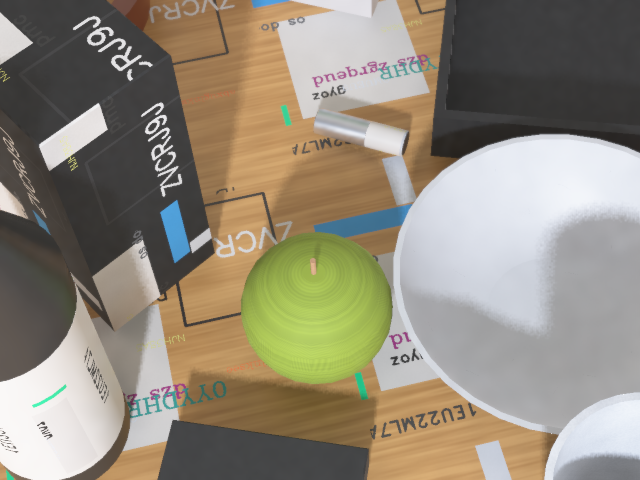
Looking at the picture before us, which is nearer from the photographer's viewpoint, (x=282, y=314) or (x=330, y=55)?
(x=282, y=314)

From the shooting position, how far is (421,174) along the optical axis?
0.617 m

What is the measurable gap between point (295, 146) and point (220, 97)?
0.055 metres

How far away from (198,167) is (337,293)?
151 mm

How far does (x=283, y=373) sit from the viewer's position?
527 millimetres

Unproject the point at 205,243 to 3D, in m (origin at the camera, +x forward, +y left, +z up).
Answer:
(0.581, 0.057, -0.002)

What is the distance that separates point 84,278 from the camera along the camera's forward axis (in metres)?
0.545

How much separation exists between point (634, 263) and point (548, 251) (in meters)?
0.042

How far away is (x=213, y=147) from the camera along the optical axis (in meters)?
0.631

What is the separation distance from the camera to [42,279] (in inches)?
16.56

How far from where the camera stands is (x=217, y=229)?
0.603m

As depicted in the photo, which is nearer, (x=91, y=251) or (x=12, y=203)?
(x=91, y=251)

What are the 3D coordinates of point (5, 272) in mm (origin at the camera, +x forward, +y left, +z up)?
(406, 110, -11)

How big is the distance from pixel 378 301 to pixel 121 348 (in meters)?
0.135

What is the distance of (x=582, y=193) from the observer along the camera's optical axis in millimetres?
580

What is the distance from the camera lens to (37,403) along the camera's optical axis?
1.493 ft

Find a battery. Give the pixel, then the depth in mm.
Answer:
(361, 132), 617 mm

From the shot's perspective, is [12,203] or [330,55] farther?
[330,55]
